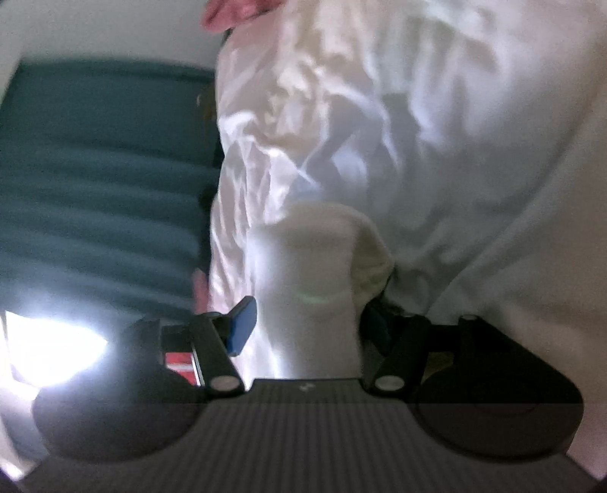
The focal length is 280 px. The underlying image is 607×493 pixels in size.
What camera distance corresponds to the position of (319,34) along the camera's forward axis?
0.27m

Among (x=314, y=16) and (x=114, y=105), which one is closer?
(x=314, y=16)

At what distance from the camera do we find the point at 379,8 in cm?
18.1

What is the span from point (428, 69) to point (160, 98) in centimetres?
182.5

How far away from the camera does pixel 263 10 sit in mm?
455

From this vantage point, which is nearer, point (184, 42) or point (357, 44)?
point (357, 44)

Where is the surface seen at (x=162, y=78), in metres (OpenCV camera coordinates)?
(-0.953, -1.045, 1.452)

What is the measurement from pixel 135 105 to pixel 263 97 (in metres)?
1.51

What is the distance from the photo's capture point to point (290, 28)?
0.36 meters

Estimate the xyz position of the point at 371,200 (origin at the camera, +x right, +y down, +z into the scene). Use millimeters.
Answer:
(44, -27, 192)

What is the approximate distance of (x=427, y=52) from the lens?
0.472ft

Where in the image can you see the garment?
(315, 281)

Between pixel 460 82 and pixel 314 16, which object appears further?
pixel 314 16

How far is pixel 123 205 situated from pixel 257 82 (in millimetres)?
1339

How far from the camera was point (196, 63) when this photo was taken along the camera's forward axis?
4.836 feet

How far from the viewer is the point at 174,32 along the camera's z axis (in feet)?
3.77

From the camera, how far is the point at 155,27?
1.06 metres

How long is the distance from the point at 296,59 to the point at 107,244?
5.031ft
